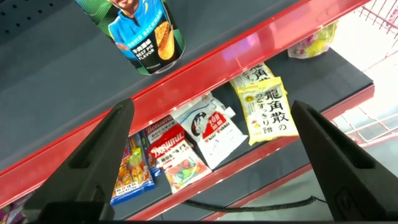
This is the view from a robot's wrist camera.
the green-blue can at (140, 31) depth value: 17.7 cm.
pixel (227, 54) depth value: 22.1 cm.
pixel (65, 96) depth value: 26.0 cm.
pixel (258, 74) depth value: 64.8 cm.
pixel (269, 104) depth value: 59.2 cm.
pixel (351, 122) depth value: 97.0 cm.
